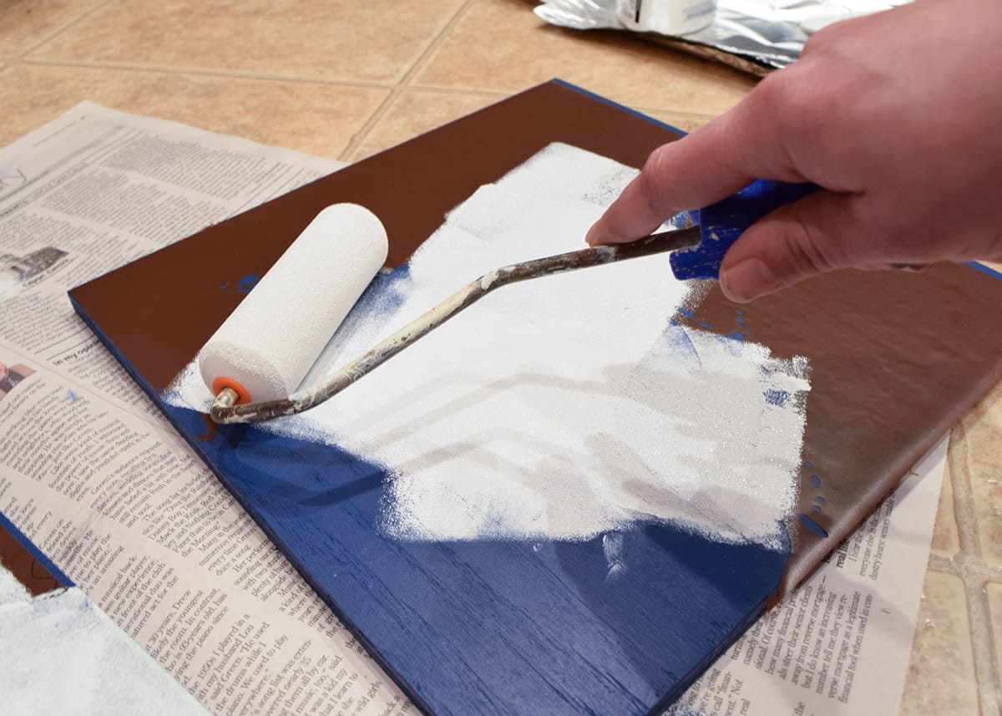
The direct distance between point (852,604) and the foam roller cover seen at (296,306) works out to 24.7 cm.
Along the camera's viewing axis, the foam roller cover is 43.3 cm out.
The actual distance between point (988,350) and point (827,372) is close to 7.1 cm.
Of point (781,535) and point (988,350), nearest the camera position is point (781,535).
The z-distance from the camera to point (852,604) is 37.9 cm.
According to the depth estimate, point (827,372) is 43.7 cm from the camera.
